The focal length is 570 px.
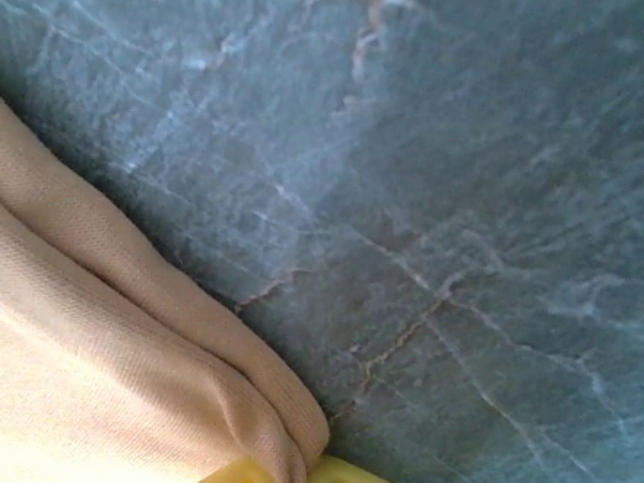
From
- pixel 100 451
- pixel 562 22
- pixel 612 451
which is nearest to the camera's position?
pixel 562 22

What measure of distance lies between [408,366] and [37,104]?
0.056 meters

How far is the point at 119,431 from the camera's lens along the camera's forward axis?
0.088 meters

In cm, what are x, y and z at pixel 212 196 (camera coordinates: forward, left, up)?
(6.7, 1.3, 0.5)

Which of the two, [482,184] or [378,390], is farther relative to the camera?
[378,390]

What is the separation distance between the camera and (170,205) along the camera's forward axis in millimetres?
70

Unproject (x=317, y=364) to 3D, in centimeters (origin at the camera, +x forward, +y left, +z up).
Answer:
(7.7, 0.1, -1.7)

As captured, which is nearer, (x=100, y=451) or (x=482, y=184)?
(x=482, y=184)

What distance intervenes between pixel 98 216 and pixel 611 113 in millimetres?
57

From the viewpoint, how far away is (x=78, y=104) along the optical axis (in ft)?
0.218

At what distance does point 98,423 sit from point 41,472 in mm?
32

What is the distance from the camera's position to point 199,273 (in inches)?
2.98

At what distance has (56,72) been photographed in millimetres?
65

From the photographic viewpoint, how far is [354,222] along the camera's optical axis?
0.061m

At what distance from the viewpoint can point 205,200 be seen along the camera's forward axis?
68 mm

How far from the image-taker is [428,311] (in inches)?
2.54

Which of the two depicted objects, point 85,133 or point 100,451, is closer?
point 85,133

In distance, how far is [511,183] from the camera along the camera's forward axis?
0.052 meters

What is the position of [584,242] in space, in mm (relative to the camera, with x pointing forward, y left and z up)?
(53, -24, 0)

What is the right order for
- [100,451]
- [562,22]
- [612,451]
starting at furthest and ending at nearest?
[100,451], [612,451], [562,22]

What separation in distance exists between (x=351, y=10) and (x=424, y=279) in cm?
2.8
